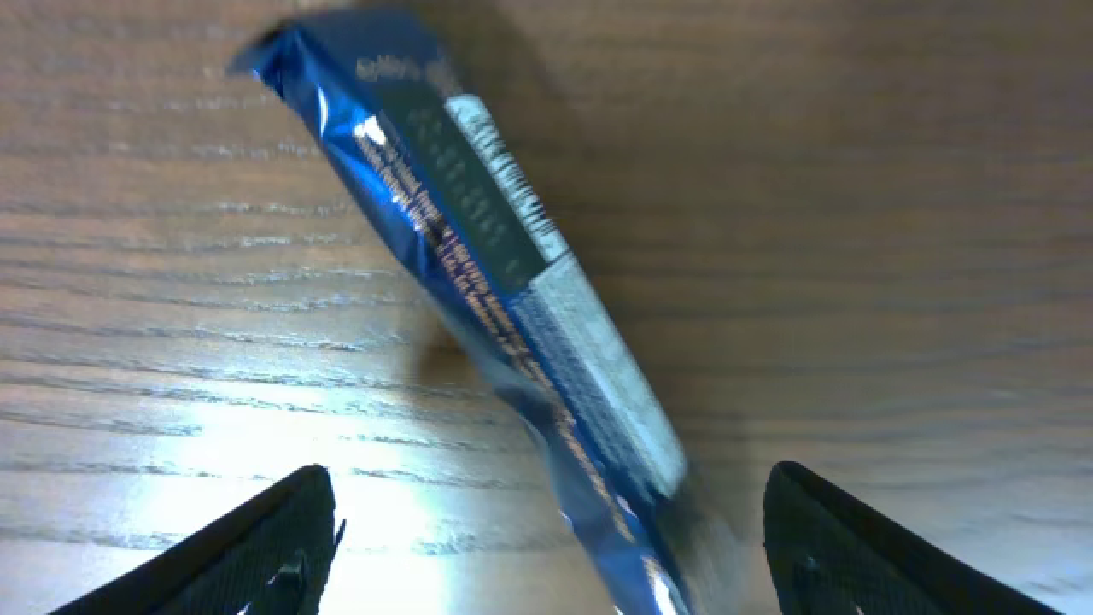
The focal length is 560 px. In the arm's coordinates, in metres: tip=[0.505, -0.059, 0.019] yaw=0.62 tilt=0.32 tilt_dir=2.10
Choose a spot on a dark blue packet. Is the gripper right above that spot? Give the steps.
Dark blue packet: at (354, 65)
Going straight down, the gripper lands at: (539, 485)
Gap right in the picture ≈ -0.029 m
Gap up in the picture ≈ 0.073 m
Picture right, in the arm's axes = (cos(yaw), sin(yaw)) = (cos(0.62), sin(0.62)) = (0.814, 0.581)
Picture up, in the arm's axes = (-sin(yaw), cos(yaw)) = (-0.581, 0.814)
Move = gap right × picture right + gap up × picture up = -0.029 × (0.814, 0.581) + 0.073 × (-0.581, 0.814) = (-0.066, 0.043) m
New position = tip + move = (0.505, -0.059) + (-0.066, 0.043) = (0.439, -0.016) m
Distance to move = √((-0.066)² + 0.043²) = 0.079 m
Lined up (within 0.02 m)? 0.079 ≥ 0.02, so no
